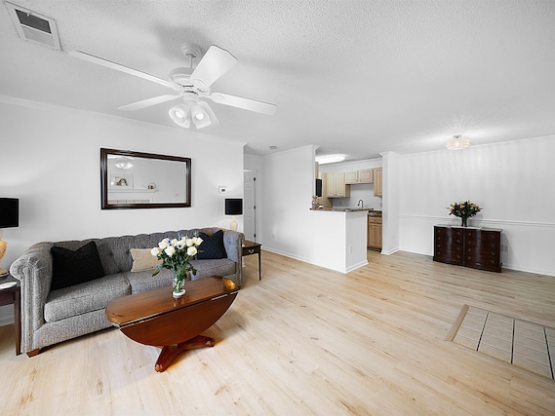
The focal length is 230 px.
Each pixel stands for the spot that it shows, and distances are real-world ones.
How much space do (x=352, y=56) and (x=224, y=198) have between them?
3.00 meters

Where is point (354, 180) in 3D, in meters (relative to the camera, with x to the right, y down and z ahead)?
(2.08, -0.74, 6.36)

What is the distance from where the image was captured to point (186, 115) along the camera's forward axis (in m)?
1.80

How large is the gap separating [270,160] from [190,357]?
4.36 m

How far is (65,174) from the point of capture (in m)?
2.74

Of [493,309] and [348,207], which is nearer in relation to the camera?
[493,309]

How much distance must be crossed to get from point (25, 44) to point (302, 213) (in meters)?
4.13

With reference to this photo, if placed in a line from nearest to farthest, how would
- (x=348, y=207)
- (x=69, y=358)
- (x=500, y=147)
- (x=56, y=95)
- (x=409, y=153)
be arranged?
(x=69, y=358) → (x=56, y=95) → (x=500, y=147) → (x=409, y=153) → (x=348, y=207)

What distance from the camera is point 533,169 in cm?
405

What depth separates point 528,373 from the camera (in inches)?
69.4

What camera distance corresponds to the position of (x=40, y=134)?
2593 millimetres

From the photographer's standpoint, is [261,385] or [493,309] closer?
[261,385]

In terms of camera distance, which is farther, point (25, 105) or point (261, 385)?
point (25, 105)

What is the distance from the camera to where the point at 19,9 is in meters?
1.27

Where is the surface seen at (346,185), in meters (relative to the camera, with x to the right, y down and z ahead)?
(1.99, -0.65, 6.76)

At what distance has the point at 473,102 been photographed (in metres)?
2.53

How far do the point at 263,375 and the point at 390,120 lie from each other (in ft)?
10.6

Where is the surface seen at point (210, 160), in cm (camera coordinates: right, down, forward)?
(-115, -81, 396)

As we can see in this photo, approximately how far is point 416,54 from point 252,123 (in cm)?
207

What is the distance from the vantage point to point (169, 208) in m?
3.52

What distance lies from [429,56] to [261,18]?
4.10 feet

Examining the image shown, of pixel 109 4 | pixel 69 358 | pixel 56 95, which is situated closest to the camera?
pixel 109 4

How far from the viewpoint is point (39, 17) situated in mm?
1335
